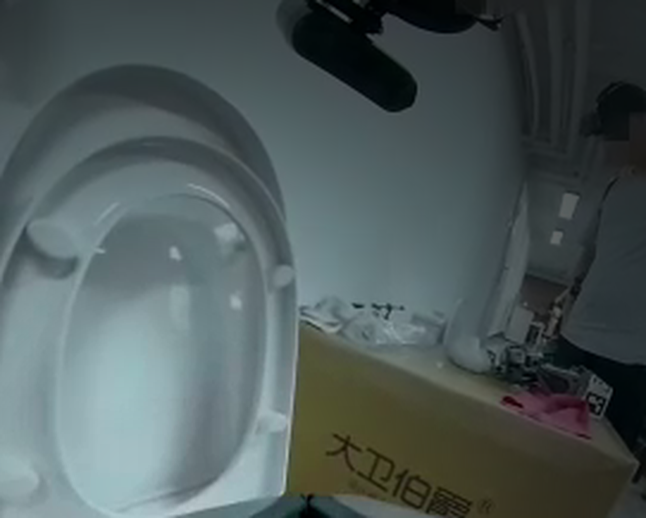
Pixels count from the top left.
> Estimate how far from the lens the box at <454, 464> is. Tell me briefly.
Relative to the camera, the box at <454, 464> sits at a depth of 663mm.
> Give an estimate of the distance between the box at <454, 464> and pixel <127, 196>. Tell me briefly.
Measured point to point, the box at <454, 464> and pixel <127, 196> are 761mm apart.
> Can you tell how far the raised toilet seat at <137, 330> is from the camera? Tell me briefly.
The raised toilet seat at <137, 330> appears at a camera distance of 356mm.
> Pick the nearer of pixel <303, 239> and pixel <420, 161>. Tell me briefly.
Out of pixel <303, 239> and pixel <420, 161>, closest to the camera is pixel <303, 239>.
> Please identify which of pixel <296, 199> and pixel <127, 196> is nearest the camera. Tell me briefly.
Checking pixel <296, 199> against pixel <127, 196>, the one with less depth is pixel <127, 196>.
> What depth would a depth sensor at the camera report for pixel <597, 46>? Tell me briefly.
Seen from the camera, pixel <597, 46> lies at a depth of 2013mm.
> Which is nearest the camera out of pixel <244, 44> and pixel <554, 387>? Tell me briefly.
Depth-wise, of pixel <244, 44> and pixel <554, 387>, the nearer is pixel <244, 44>.
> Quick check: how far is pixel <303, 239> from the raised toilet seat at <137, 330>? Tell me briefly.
As the crow flies, pixel <303, 239> to the raised toilet seat at <137, 330> is 571mm.
